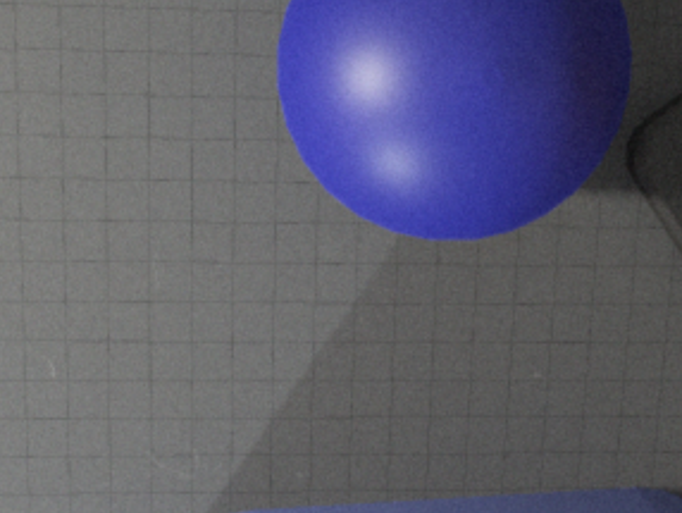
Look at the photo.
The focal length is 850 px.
**Question:** Which one's further back, point (611, 115) or point (292, 151)?
**Answer:** For point (611, 115) versus point (292, 151), the deeper object is point (292, 151).

**Question:** Distance from camera: which is greater, point (320, 490) or the ball near (454, 63)?
**Answer:** Comparing the ball near (454, 63) and point (320, 490), the more distant object is point (320, 490).

**Question:** I'd like the distance from the camera to point (668, 273).
**Answer:** From the lens, point (668, 273) is about 0.212 m away.

**Question:** Estimate depth: point (544, 101).
**Answer:** Relative to the camera, point (544, 101) sits at a depth of 0.132 m.

**Question:** What's the distance from my viewpoint to point (461, 249)?
**Answer:** From the viewpoint of this photo, point (461, 249) is 0.206 m away.

